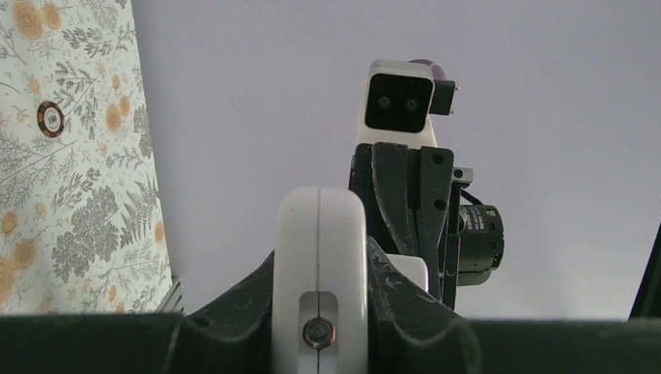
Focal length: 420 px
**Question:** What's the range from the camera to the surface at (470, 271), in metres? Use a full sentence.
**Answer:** The distance from the camera to the surface at (470, 271) is 0.340 m.

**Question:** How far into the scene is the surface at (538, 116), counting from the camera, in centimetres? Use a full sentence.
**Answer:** The camera is separated from the surface at (538, 116) by 71.5 cm.

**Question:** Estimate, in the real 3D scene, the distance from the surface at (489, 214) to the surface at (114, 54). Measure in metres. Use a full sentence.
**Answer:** The 3D distance between the surface at (489, 214) and the surface at (114, 54) comes to 0.558 m.

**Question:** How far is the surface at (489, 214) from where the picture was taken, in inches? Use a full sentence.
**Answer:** The distance from the camera to the surface at (489, 214) is 13.3 in.

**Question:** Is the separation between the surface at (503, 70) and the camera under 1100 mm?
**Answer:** yes

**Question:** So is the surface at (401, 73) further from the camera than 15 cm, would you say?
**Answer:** yes

